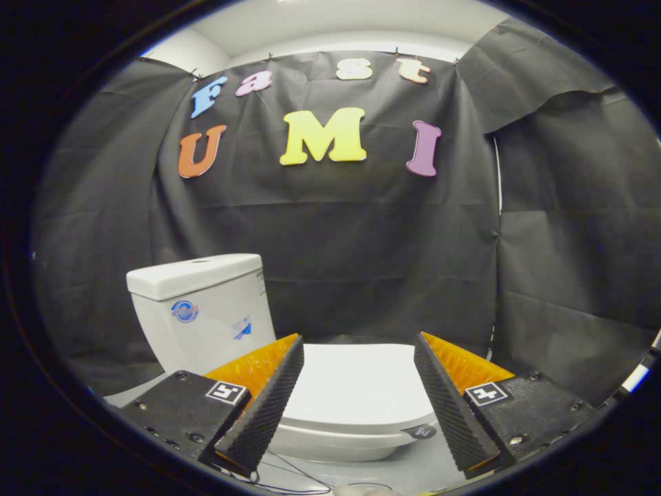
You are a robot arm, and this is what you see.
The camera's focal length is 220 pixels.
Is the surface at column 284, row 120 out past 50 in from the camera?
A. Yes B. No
B
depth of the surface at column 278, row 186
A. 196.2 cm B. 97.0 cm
B
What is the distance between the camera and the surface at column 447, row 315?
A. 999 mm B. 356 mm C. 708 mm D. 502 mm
A
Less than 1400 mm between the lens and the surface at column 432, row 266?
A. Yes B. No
A
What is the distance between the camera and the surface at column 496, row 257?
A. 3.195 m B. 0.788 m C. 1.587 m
B
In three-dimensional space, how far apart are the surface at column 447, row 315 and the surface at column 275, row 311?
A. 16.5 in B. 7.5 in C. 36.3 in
C
